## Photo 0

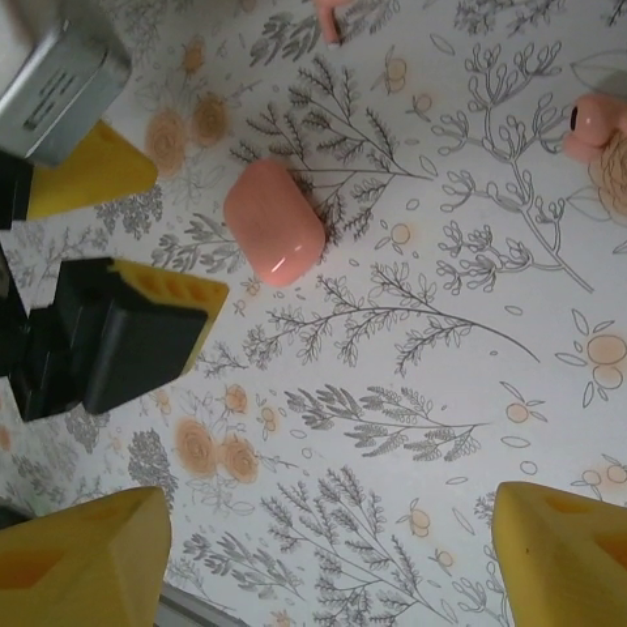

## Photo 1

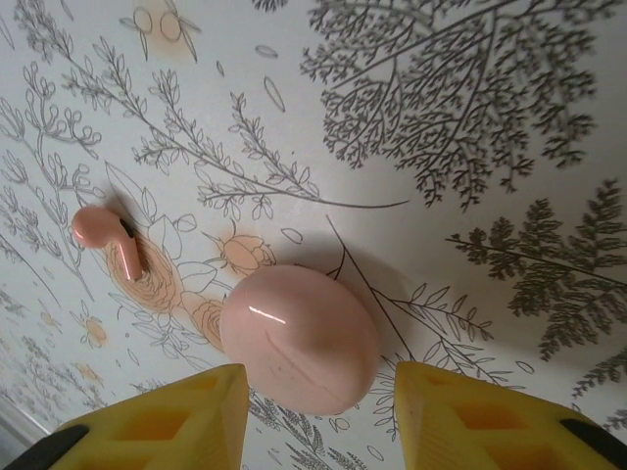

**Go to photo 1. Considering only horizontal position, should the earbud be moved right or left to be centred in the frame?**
right

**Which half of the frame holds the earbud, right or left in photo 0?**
right

